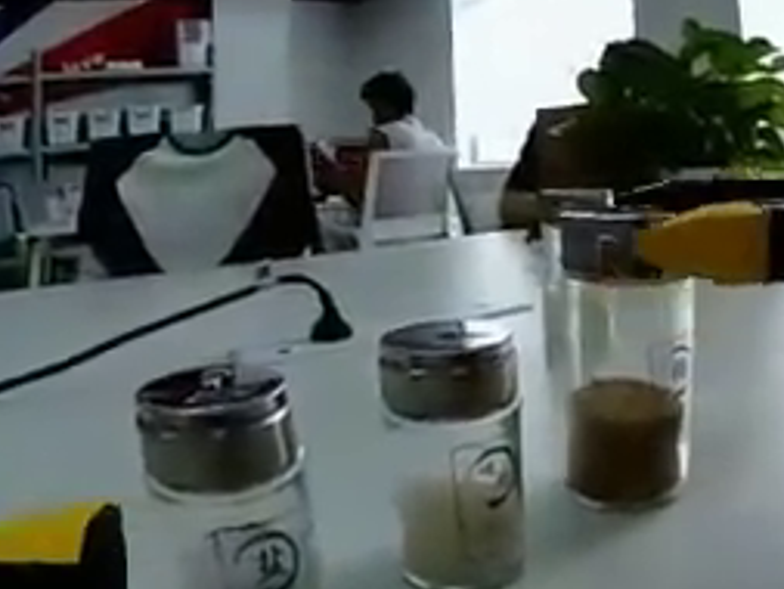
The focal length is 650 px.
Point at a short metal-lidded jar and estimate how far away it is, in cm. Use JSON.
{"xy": [627, 376], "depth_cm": 24.3}
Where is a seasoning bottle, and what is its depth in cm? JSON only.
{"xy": [447, 376], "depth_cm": 19.4}
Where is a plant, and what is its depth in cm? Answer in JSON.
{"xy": [661, 113], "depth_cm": 95.7}
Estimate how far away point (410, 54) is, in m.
4.901
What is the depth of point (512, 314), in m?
0.620
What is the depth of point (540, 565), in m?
0.213
